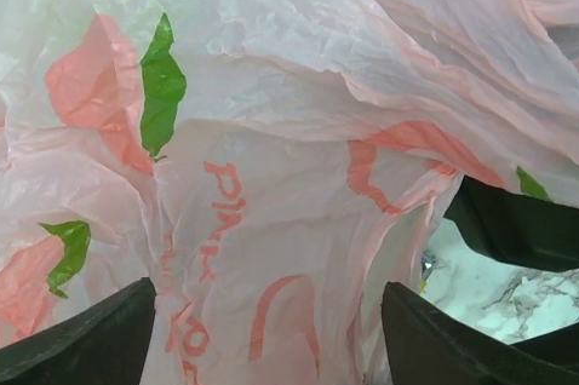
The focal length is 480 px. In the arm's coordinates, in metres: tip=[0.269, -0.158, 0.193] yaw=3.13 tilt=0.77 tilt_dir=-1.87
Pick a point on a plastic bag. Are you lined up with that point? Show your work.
Plastic bag: at (297, 156)
Where the gripper would land if it went straight down: (256, 280)
Error right in the image ~ 0.013 m
Error up in the image ~ 0.042 m
Image right, in the arm's axes = (cos(yaw), sin(yaw)) = (cos(3.13), sin(3.13)) = (-1.000, 0.012)
Image up, in the arm's axes = (-sin(yaw), cos(yaw)) = (-0.012, -1.000)
Move = error right * image right + error up * image up = 0.013 * (-1.000, 0.012) + 0.042 * (-0.012, -1.000) = (-0.014, -0.042) m
Target = tip + move = (0.269, -0.158) + (-0.014, -0.042) = (0.255, -0.200) m
Distance to move = sqrt((-0.014)**2 + (-0.042)**2) = 0.044 m
Lined up (within 0.02 m)? 0.044 >= 0.02, so no
